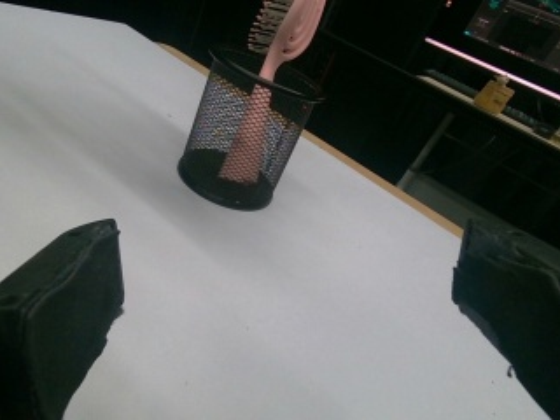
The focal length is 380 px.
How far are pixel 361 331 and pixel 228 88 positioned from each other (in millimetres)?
178

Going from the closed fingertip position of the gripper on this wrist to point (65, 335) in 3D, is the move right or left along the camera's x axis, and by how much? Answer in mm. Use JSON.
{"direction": "left", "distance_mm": 38}

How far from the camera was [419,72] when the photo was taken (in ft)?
5.05

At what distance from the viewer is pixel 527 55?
1.41 metres

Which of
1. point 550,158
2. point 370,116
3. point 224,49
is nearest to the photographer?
point 224,49

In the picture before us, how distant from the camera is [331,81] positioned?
1.91 m

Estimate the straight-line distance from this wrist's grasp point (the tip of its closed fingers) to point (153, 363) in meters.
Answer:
0.10

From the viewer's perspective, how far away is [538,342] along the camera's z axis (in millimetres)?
68

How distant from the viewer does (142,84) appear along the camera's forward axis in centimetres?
42.7

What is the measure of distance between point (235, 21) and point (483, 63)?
97.1 cm

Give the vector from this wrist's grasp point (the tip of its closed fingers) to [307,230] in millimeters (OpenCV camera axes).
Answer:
(20, 10, 200)

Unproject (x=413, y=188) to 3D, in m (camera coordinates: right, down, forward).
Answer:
(0.602, -0.099, 1.761)

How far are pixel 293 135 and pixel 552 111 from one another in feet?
5.02

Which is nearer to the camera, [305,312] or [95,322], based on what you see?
[95,322]

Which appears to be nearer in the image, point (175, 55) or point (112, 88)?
point (112, 88)

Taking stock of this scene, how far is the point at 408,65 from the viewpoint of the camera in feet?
4.96

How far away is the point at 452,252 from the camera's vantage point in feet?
1.31

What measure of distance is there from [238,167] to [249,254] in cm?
6.5

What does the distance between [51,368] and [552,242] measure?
1883mm

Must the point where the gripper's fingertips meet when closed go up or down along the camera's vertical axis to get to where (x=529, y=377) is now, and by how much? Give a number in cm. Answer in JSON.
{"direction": "down", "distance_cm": 2.3}

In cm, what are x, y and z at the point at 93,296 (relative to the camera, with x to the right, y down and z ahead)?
(-3.7, 1.7, 7.3)

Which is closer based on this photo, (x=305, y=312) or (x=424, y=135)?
(x=305, y=312)

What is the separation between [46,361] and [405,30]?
66.44 inches

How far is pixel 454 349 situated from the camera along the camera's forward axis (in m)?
0.26

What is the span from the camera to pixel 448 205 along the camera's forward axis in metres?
1.72

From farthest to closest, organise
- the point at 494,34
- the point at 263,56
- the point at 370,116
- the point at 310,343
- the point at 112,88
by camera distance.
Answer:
the point at 370,116
the point at 494,34
the point at 112,88
the point at 263,56
the point at 310,343

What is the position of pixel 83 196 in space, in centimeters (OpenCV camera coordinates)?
(-12.2, -0.8, 22.8)
